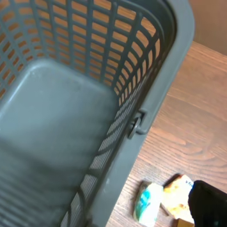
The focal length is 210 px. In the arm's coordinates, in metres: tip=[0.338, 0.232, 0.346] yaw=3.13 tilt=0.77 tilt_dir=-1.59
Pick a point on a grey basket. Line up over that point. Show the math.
Grey basket: pixel (45, 128)
Spot straight below the gripper: (86, 184)
Error right in the image ≈ -0.093 m
Error up in the image ≈ 0.116 m
Image right, in the arm's axes = (cos(yaw), sin(yaw)) = (cos(3.13), sin(3.13)) = (-1.000, 0.012)
Image up, in the arm's axes = (-sin(yaw), cos(yaw)) = (-0.012, -1.000)
Move = error right · image right + error up · image up = -0.093 · (-1.000, 0.012) + 0.116 · (-0.012, -1.000) = (0.092, -0.117) m
Goal = tip + move = (0.338, 0.232) + (0.092, -0.117) = (0.430, 0.115) m
Distance to move = √(0.092² + (-0.117)²) = 0.149 m
Lined up already (within 0.02 m)? 0.149 ≥ 0.02, so no
